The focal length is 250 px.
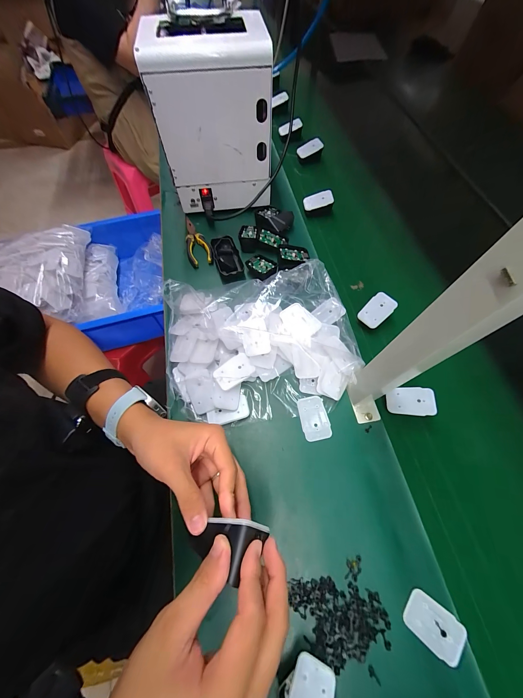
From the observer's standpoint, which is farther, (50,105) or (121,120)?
(50,105)

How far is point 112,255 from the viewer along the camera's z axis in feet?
2.763

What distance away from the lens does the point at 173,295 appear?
0.485m

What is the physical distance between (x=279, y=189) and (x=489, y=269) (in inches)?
25.53

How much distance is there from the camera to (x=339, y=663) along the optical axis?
0.956 ft

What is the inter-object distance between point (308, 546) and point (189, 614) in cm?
22.7

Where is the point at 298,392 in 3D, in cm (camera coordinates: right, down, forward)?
(6.3, 7.4, 43.0)

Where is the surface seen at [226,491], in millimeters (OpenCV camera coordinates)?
(-33, 133, 235)

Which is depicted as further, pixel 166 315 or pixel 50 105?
pixel 50 105

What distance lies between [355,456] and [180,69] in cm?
64.9

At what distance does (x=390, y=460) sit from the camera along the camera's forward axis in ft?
1.253

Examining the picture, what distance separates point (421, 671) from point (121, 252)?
114.5 cm

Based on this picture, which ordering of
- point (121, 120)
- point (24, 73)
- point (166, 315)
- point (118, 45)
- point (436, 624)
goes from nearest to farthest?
point (436, 624) < point (166, 315) < point (118, 45) < point (121, 120) < point (24, 73)

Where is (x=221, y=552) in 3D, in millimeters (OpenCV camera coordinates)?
(-31, 158, 194)

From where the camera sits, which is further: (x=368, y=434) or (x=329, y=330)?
(x=329, y=330)

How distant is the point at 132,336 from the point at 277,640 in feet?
2.347

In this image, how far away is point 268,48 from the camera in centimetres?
38.7

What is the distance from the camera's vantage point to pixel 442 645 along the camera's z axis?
0.977 ft

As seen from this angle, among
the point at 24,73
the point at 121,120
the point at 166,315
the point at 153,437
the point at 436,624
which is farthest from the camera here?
the point at 24,73

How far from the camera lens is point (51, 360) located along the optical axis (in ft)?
1.097

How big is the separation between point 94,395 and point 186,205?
1.640ft

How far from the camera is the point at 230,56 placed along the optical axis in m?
0.385

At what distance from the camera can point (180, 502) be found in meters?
0.223
